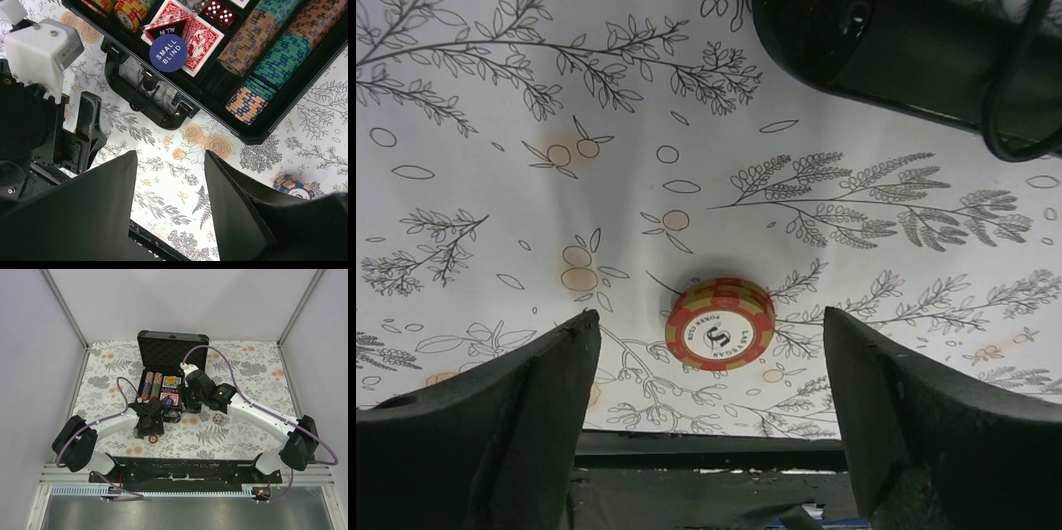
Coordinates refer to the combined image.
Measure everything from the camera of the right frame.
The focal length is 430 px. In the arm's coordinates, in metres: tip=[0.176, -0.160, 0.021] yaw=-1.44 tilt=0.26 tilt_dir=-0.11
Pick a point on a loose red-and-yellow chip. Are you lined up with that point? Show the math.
Loose red-and-yellow chip: at (720, 323)
Going straight down, the gripper lands at: (708, 312)
Offset right in the picture ≈ 0.004 m
Offset up in the picture ≈ -0.005 m
Picture right, in the arm's axes = (cos(yaw), sin(yaw)) = (cos(-1.44), sin(-1.44)) = (0.130, -0.991)
Picture up, in the arm's axes = (-sin(yaw), cos(yaw)) = (0.991, 0.130)
Move = offset right × picture right + offset up × picture up = 0.004 × (0.130, -0.991) + (-0.005) × (0.991, 0.130) = (-0.004, -0.005) m
New position = tip + move = (0.176, -0.160) + (-0.004, -0.005) = (0.172, -0.165) m
Distance to move = √((-0.004)² + (-0.005)²) = 0.006 m
Lined up (within 0.02 m)? 0.006 < 0.02, so yes
